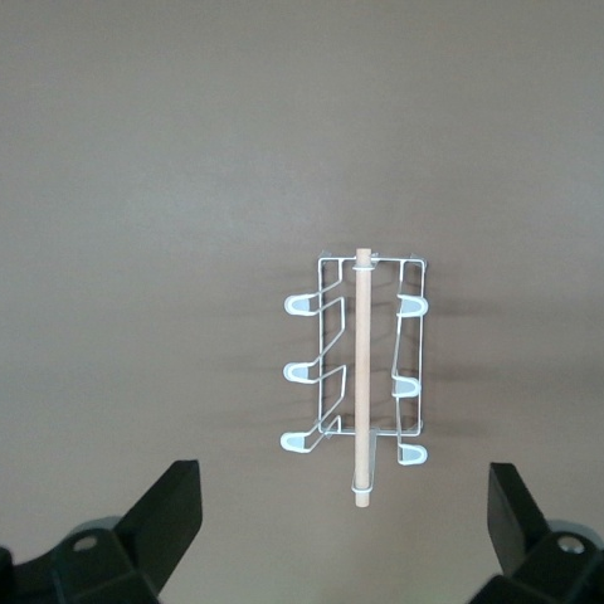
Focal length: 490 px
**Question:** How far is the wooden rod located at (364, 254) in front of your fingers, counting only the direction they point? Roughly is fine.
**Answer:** 0.29 m or so.

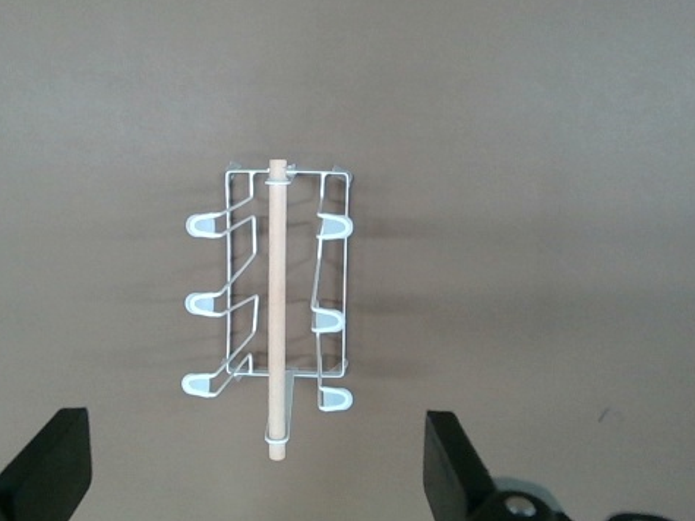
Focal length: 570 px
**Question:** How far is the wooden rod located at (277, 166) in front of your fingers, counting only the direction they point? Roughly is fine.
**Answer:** 0.28 m or so.

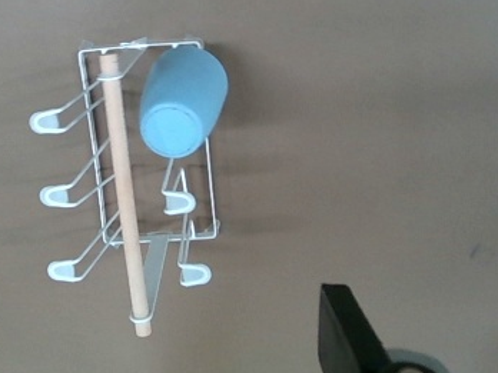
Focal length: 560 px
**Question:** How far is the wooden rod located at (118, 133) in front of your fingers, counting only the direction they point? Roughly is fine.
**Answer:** 0.28 m or so.

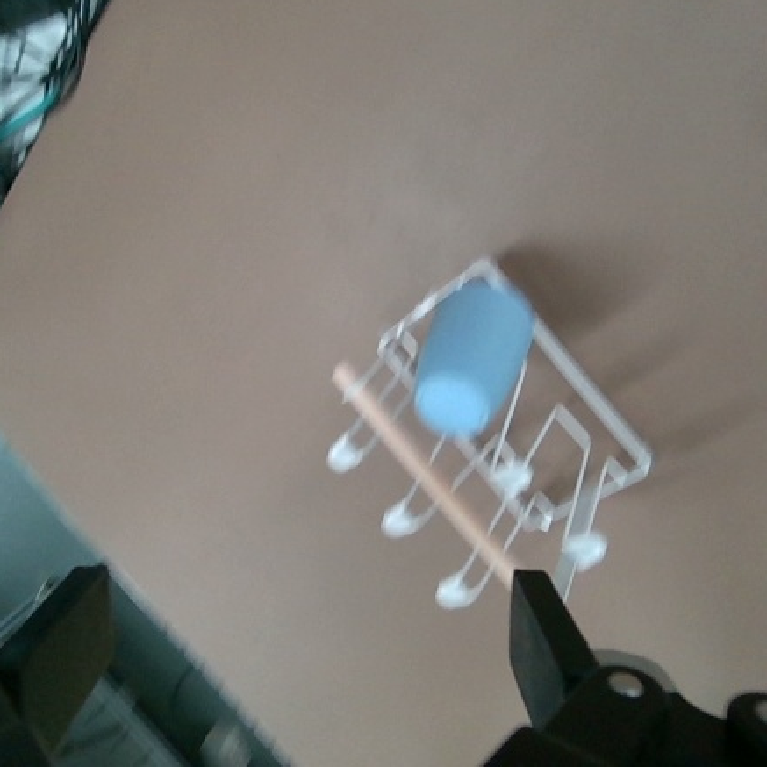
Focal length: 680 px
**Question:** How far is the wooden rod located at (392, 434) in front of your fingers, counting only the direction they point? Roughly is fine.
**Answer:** 0.30 m or so.

